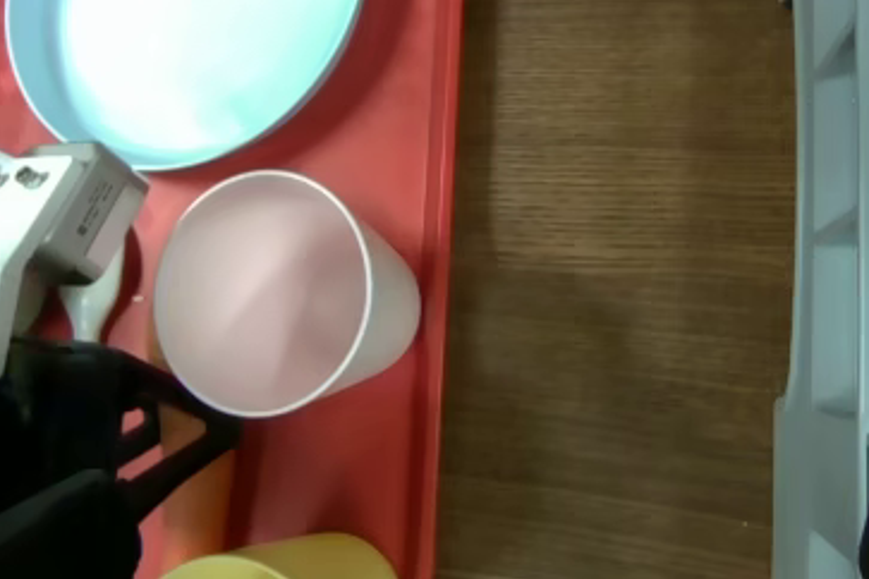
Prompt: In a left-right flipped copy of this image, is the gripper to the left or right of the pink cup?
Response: Left.

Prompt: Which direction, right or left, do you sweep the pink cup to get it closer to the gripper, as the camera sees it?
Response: Right.

